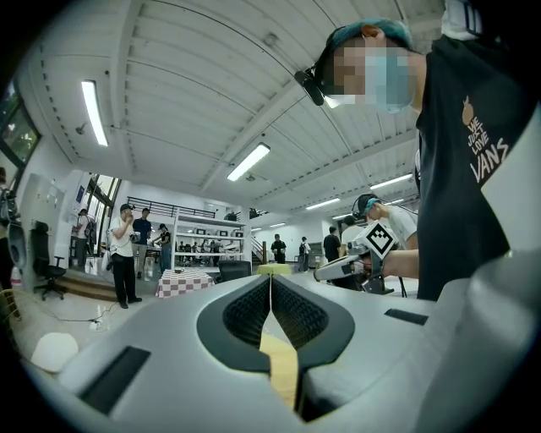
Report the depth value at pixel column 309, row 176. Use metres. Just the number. 3.287
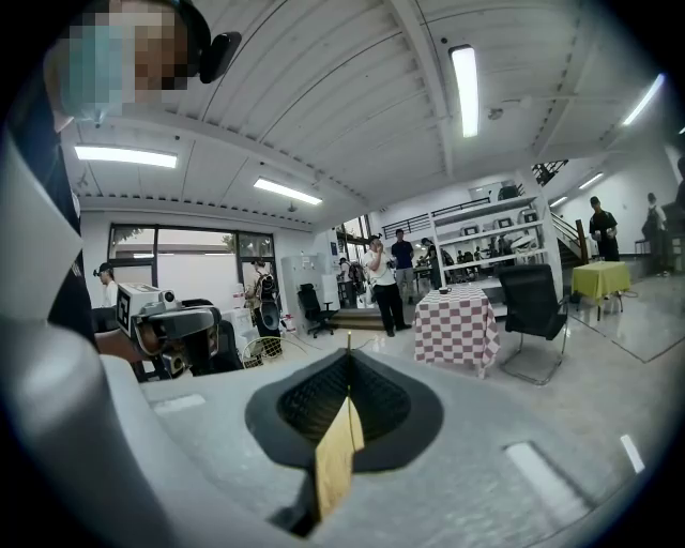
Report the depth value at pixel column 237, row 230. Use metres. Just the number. 3.538
